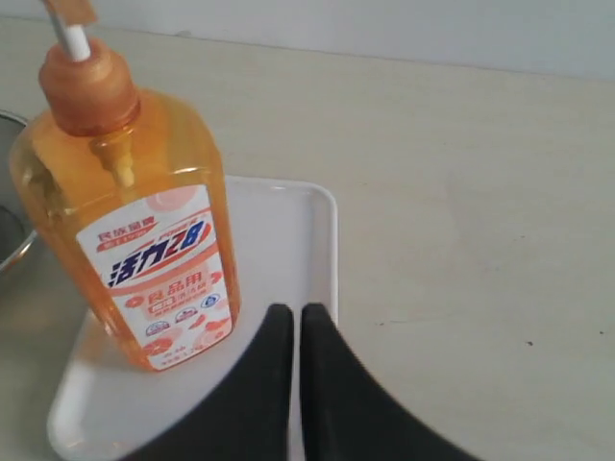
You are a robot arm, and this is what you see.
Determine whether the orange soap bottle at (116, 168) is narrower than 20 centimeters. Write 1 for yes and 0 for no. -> 1
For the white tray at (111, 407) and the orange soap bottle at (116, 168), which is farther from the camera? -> white tray
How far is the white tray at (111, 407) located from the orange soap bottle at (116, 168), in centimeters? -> 21.9
